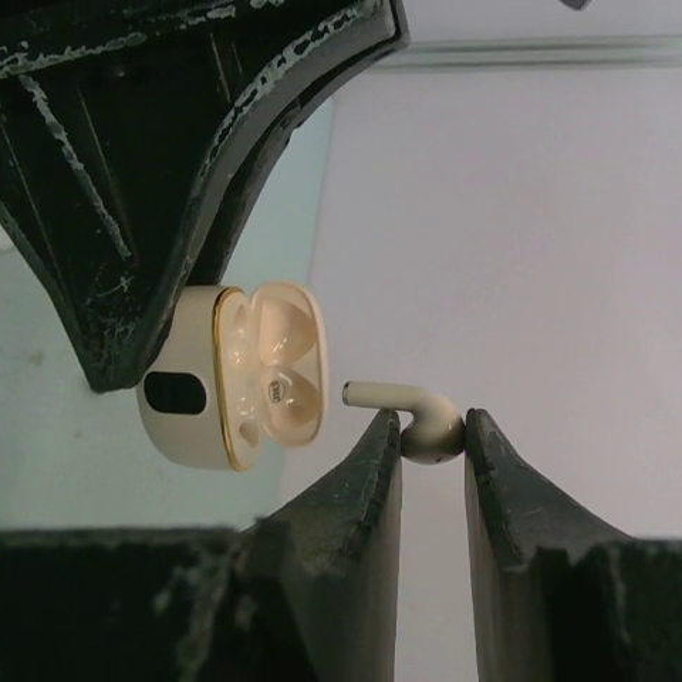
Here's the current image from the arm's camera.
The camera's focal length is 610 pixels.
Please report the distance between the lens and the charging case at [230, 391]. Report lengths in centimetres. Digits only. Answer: 16.6
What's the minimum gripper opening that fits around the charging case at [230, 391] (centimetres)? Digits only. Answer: 5.1
